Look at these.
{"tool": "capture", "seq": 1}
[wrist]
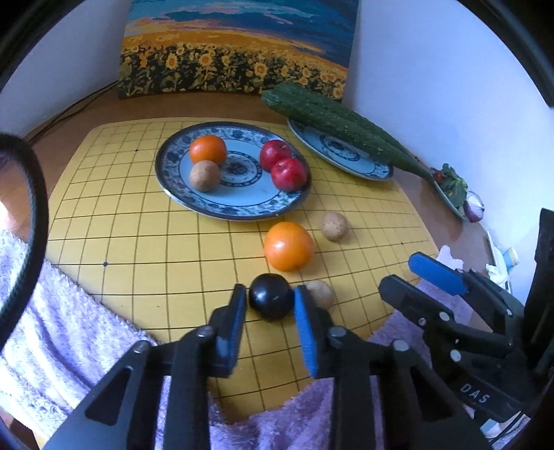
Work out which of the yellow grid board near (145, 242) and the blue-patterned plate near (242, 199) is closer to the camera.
Pretty sure it's the yellow grid board.

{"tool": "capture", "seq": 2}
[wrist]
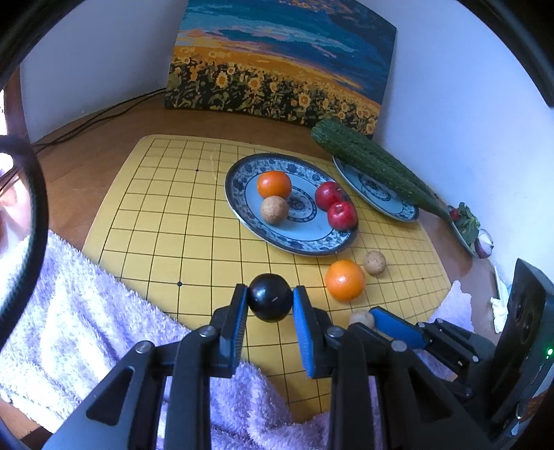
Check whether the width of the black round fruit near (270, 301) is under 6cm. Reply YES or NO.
YES

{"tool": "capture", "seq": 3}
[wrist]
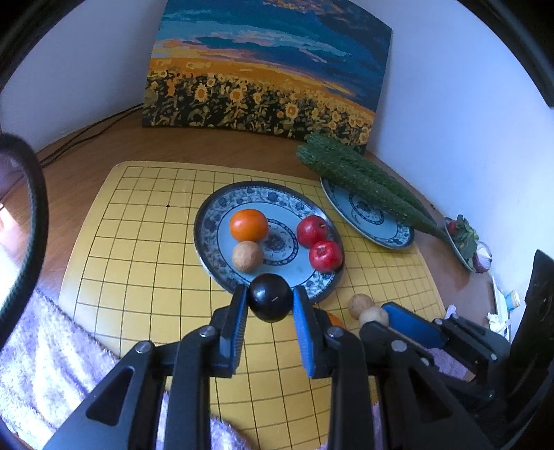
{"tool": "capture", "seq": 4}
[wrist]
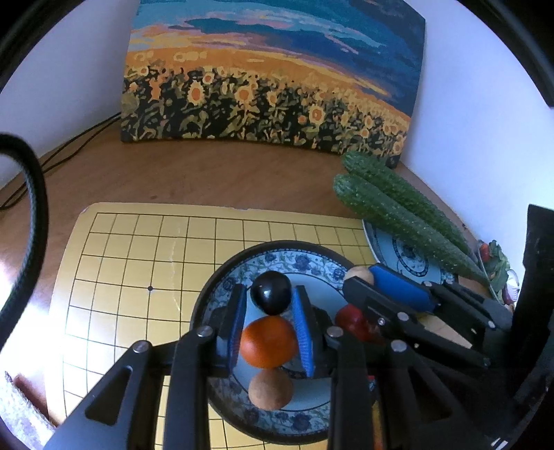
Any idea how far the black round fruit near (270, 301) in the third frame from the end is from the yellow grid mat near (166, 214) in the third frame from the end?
They're about 12.5cm apart.

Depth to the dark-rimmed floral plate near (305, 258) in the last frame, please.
It's about 16.8cm away.

